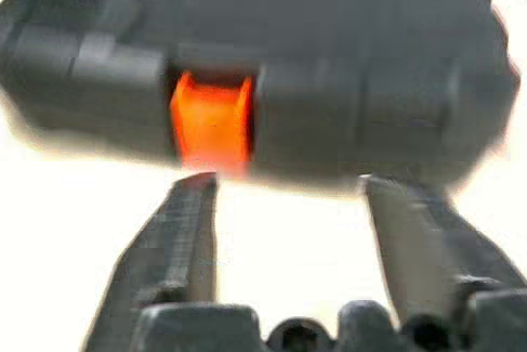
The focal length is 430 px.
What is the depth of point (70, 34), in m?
0.155
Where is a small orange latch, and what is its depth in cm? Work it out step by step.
Location: (209, 114)
Edge pixels: (172, 117), (249, 125)
Size in the image = sqrt((249 - 172)^2 + (125 - 117)^2) = 77 px
True size: about 2.9 cm
Depth = focal length * true size / size in the image = 430 * 2.9 / 77 = 16.2 cm
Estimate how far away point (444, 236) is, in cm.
7.0
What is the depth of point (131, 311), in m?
0.063
